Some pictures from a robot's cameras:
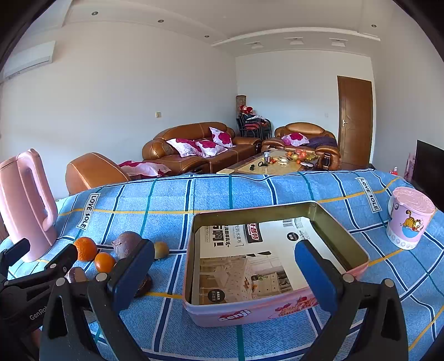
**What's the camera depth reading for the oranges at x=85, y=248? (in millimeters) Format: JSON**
{"answer_mm": 192}

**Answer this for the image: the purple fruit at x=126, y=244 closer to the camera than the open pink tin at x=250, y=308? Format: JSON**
{"answer": false}

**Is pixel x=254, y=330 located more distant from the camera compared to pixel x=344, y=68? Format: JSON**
{"answer": false}

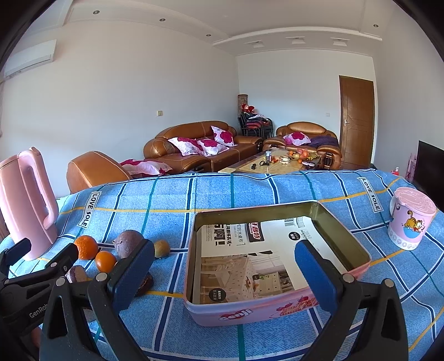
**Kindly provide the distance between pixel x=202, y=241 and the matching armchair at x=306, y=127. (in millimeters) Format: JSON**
{"answer_mm": 3738}

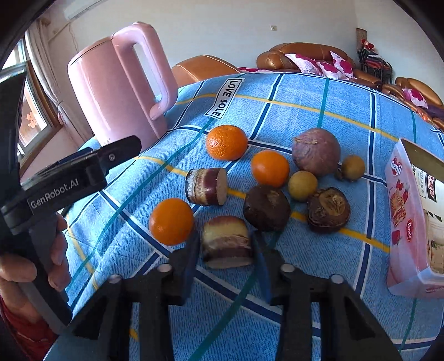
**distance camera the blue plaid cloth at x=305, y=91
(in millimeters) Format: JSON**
{"answer_mm": 198}

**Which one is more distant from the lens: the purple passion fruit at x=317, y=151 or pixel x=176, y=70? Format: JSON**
{"answer": "pixel x=176, y=70"}

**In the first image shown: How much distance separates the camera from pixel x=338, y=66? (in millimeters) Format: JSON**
{"answer_mm": 2476}

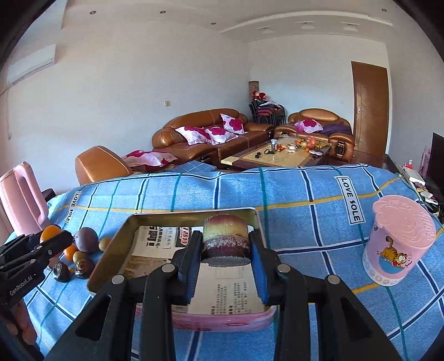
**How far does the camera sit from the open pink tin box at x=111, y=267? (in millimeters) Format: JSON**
{"answer_mm": 176}

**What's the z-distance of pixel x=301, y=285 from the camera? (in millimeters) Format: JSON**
{"answer_mm": 61}

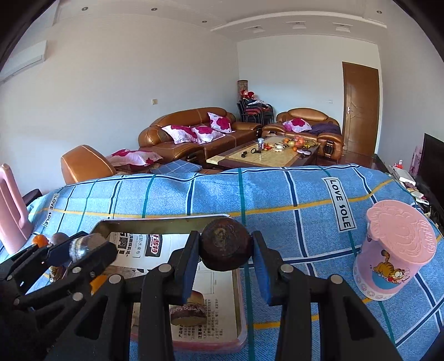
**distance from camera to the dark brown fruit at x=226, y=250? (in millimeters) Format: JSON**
{"answer_mm": 104}

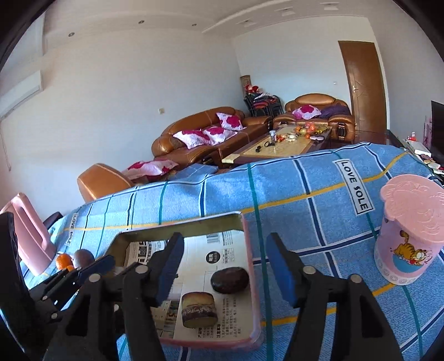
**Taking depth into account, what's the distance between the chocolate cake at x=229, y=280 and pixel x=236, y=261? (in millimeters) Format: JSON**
{"answer_mm": 46}

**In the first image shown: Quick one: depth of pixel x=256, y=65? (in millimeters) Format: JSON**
{"answer_mm": 3484}

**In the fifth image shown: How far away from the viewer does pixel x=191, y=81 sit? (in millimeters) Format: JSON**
{"answer_mm": 2670}

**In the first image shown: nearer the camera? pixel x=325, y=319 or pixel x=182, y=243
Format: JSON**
{"answer": "pixel x=325, y=319"}

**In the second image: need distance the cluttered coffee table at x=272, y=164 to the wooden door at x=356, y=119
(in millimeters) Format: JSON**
{"answer_mm": 3129}

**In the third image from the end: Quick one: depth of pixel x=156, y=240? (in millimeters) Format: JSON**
{"answer_mm": 247}

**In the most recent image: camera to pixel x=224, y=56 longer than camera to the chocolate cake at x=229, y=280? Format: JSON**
{"answer": true}

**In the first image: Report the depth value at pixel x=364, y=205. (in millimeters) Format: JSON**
{"answer_mm": 262}

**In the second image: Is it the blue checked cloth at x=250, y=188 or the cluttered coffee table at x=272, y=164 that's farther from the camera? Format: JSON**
{"answer": "cluttered coffee table"}

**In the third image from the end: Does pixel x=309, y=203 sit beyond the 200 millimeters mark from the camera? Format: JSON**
{"answer": true}

